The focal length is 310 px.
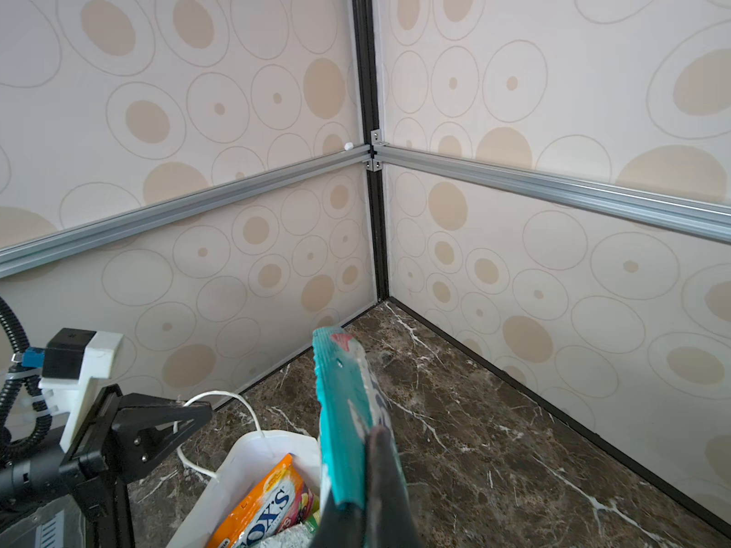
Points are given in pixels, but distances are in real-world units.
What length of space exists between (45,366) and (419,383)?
24.34 inches

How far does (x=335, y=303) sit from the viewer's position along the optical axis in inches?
35.73

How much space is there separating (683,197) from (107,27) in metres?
0.787

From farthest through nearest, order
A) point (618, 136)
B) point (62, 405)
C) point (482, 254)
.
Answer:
point (482, 254) > point (618, 136) > point (62, 405)

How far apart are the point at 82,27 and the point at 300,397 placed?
2.247 feet

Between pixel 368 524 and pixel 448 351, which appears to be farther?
pixel 448 351

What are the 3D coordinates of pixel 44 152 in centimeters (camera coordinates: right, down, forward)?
(-44.8, -16.0, 42.8)

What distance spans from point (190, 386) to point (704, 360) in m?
0.926

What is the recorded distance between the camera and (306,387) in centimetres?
72.5

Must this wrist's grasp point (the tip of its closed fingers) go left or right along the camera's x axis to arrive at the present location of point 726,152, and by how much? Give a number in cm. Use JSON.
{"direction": "right", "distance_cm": 40.1}

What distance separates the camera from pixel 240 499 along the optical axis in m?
0.363

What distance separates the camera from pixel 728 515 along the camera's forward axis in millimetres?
480

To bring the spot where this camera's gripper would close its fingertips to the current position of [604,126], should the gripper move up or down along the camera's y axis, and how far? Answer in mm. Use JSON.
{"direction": "up", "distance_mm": 237}

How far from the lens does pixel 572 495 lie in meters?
0.510

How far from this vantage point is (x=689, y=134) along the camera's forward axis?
353mm

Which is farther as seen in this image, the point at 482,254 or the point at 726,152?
the point at 482,254

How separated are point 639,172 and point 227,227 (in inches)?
26.84

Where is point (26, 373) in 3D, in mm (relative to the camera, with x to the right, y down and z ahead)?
(-275, 75, 250)

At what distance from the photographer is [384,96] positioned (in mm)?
693

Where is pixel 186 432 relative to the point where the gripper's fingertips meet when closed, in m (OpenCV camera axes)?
(-0.184, 0.104, 0.225)

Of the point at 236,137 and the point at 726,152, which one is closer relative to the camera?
the point at 726,152

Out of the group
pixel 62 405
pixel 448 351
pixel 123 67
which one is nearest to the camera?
pixel 62 405

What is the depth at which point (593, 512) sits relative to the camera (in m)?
0.490

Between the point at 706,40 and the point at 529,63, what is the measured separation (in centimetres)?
18.6

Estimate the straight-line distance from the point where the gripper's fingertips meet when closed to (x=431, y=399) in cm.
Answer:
63.1

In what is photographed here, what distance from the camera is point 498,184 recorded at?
52.7cm

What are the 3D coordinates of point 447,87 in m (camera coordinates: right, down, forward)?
(0.153, -0.324, 0.565)
